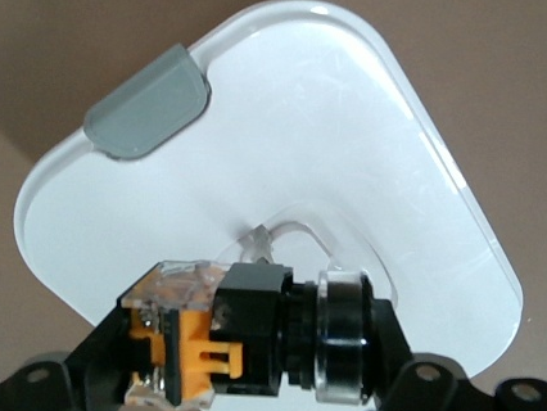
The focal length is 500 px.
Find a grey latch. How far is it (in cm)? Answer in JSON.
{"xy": [147, 100], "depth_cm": 24.4}
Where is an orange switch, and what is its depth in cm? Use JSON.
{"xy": [236, 335], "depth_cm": 12.6}
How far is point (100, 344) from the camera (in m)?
0.124
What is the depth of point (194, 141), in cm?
26.1
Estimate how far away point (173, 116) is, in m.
0.251
